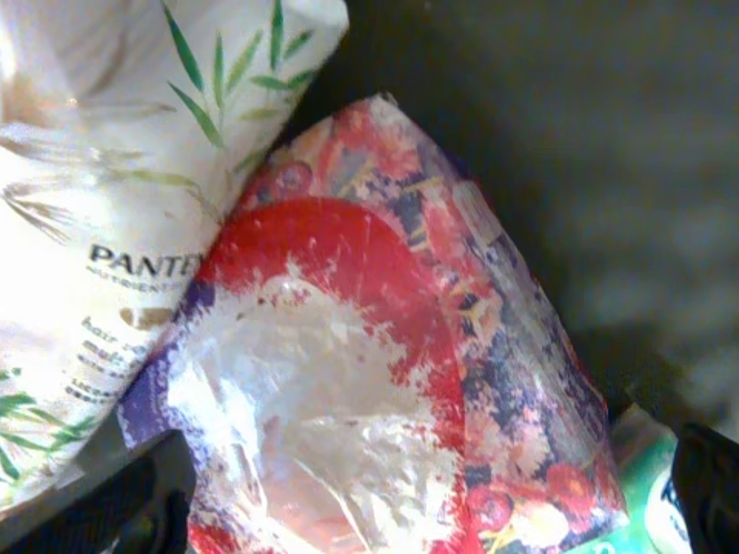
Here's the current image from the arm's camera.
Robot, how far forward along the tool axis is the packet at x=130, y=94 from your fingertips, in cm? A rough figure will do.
about 3 centimetres
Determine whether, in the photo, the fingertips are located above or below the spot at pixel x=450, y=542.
above
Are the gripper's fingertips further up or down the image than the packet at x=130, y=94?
down
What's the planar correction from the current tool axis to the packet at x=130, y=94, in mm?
left by 56 millimetres, up by 62 millimetres
